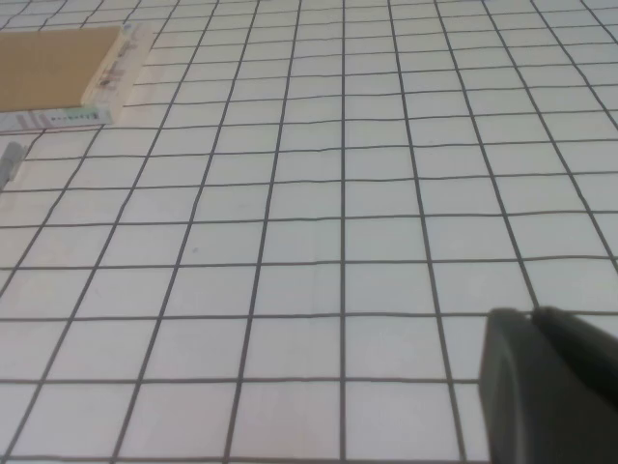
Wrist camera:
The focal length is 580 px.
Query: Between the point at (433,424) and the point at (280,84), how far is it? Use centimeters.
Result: Approximately 33.6 centimeters
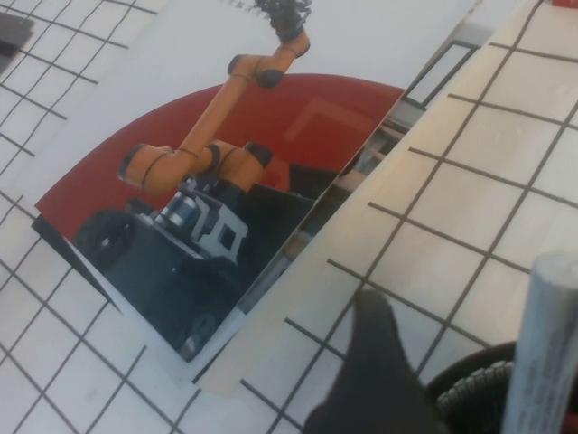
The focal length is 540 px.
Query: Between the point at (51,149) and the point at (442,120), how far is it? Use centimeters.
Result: Approximately 27.0 centimeters
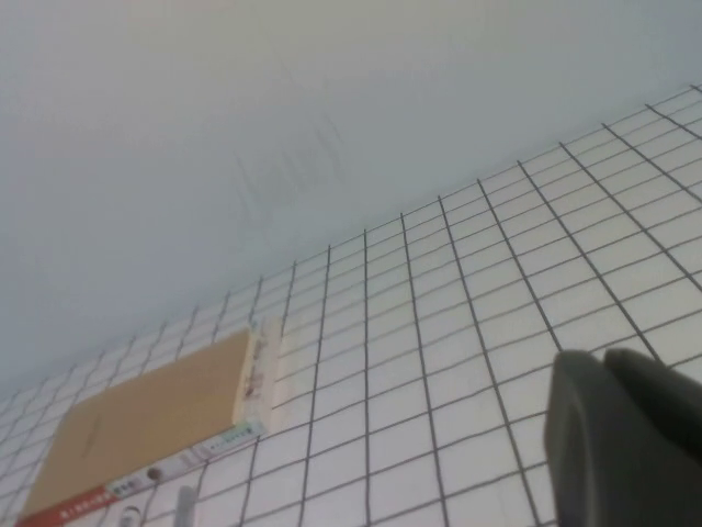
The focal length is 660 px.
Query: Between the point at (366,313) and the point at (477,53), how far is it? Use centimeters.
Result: Approximately 29.7 centimeters
